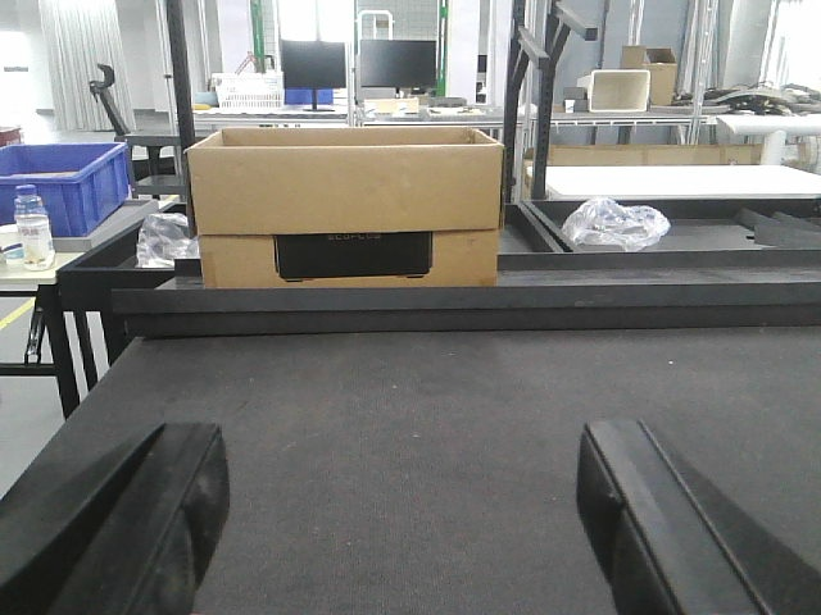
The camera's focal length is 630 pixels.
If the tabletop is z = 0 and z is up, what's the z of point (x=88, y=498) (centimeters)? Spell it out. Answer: Thirty-seven centimetres
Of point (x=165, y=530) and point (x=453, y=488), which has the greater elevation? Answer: Point (x=165, y=530)
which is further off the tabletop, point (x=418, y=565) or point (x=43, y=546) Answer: Point (x=43, y=546)
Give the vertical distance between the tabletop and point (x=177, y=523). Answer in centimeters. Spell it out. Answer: Thirty-seven centimetres
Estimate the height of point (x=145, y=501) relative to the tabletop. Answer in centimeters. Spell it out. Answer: Thirty-seven centimetres
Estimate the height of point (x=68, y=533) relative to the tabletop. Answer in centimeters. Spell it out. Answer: Thirty-seven centimetres
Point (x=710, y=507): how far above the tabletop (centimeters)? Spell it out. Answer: Thirty-seven centimetres
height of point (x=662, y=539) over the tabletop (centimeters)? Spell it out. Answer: Thirty-seven centimetres
